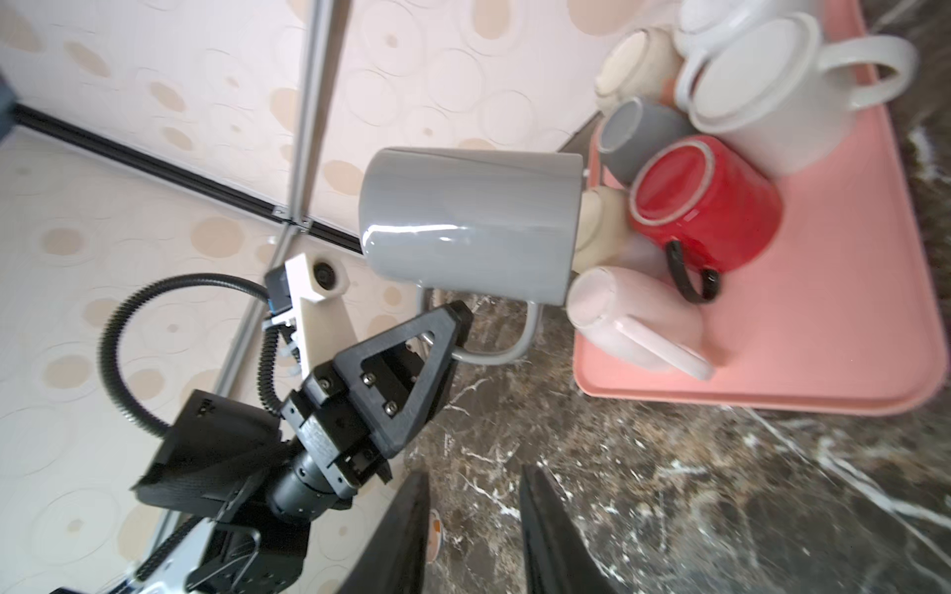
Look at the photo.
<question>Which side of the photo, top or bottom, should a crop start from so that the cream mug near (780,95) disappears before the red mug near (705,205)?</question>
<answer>top</answer>
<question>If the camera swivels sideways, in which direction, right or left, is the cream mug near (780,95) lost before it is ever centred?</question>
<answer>left</answer>
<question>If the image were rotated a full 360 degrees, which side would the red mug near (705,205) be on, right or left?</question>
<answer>right</answer>
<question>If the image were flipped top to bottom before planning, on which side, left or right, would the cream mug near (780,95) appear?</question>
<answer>right</answer>
